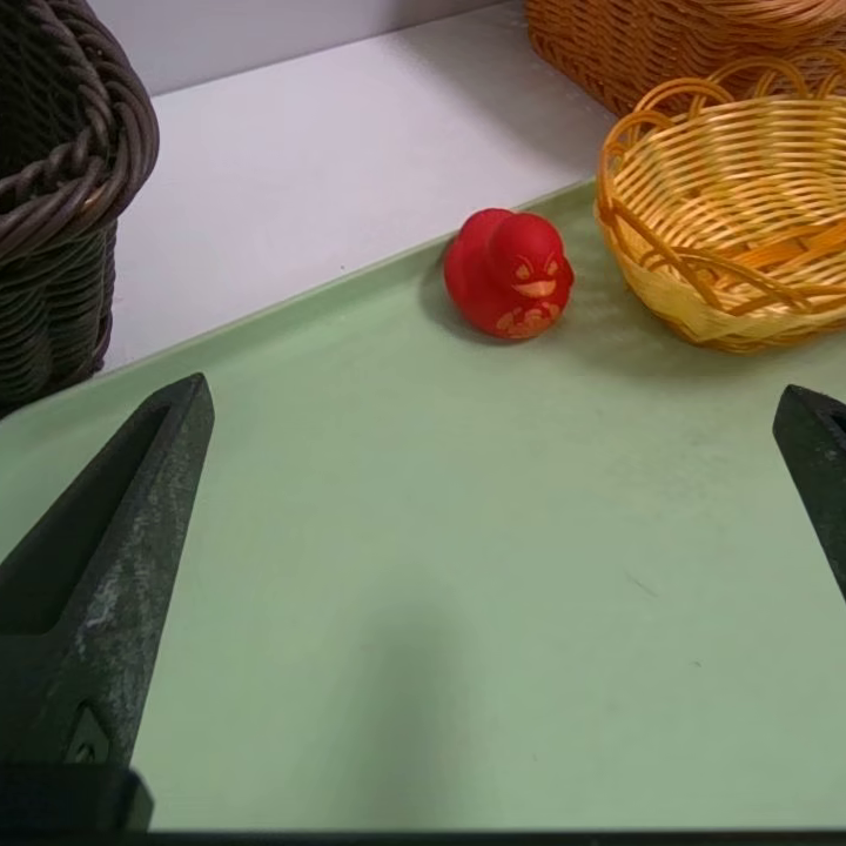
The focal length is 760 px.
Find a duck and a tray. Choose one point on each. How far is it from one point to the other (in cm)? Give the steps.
Duck: pixel (510, 274), depth ≈ 25.5 cm
Tray: pixel (447, 611), depth ≈ 21.6 cm
Offset in the image plane ≈ 10.6 cm
Depth offset = 25.5 − 21.6 = 3.9 cm
Straight-line distance = √(offset in the image plane² + depth offset²) = √(10.6² + 3.9²) = 11.3 cm
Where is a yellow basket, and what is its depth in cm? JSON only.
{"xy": [811, 234], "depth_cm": 30.3}
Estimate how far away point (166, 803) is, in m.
0.18
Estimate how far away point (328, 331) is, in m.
0.28
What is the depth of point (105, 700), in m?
0.08
